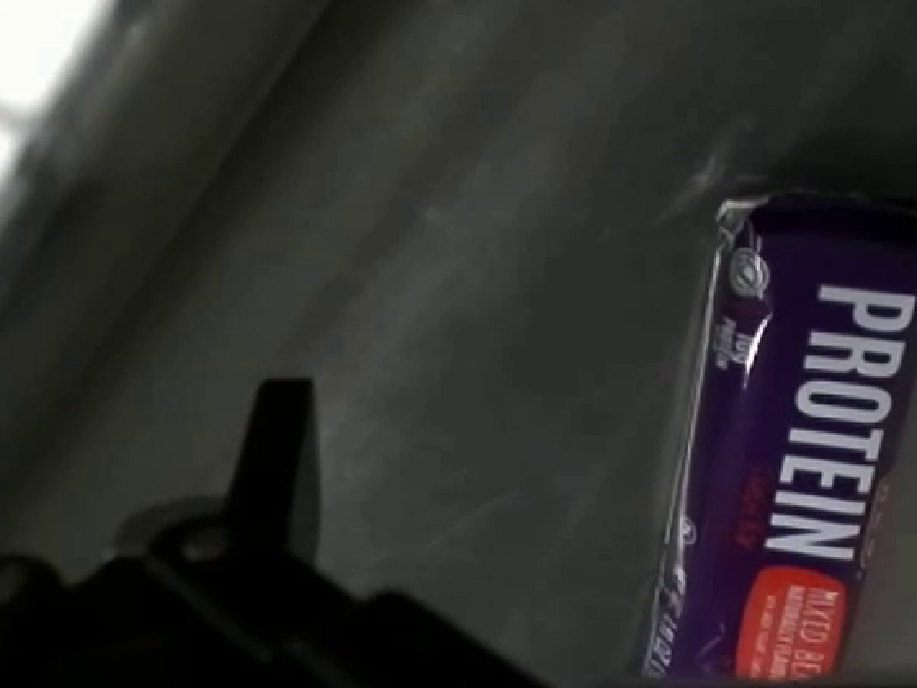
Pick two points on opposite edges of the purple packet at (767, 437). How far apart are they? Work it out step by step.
True span: about 3.9 cm
Edge pixels: (687, 424), (895, 459)
Apparent span = sqrt((895 - 687)^2 + (459 - 424)^2) = 211 px
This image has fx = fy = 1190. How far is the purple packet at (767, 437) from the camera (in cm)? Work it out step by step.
Depth = focal length * true span / apparent span = 1190 * 3.9 / 211 = 22.0 cm
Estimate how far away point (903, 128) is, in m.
0.22
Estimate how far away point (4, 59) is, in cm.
10.5
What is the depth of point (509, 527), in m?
0.26
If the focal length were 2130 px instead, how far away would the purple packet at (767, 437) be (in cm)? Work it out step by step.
Depth = focal length * true span / apparent span = 2130 * 3.9 / 211 = 39.4 cm
